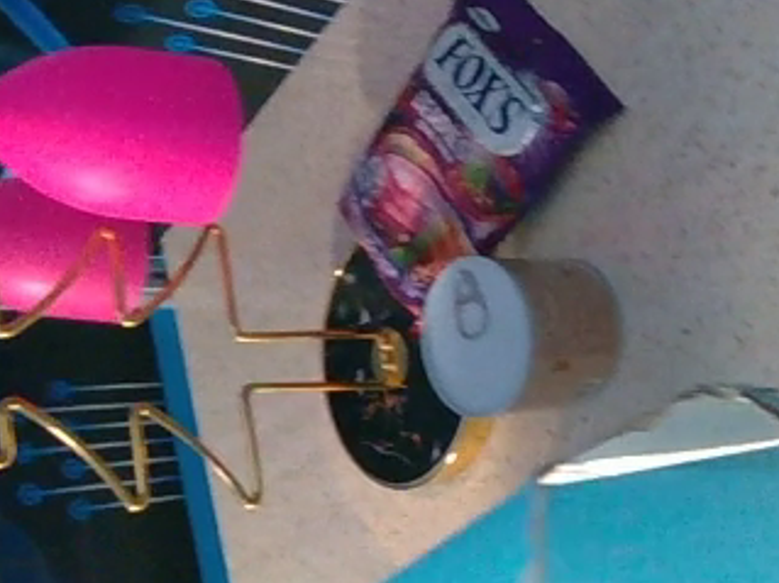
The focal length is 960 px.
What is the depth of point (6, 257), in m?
0.49
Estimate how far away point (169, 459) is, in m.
0.89
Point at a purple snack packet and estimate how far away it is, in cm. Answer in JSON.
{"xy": [501, 103], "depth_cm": 46.5}
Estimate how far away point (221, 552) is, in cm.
83.8
